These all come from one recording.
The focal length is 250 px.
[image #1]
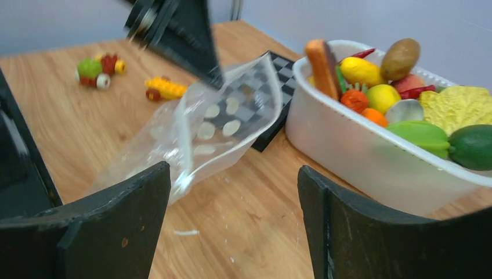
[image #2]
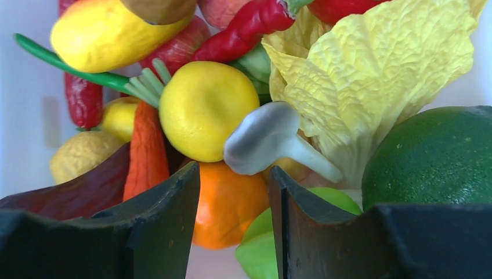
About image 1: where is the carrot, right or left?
right
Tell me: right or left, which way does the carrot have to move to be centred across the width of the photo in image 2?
right
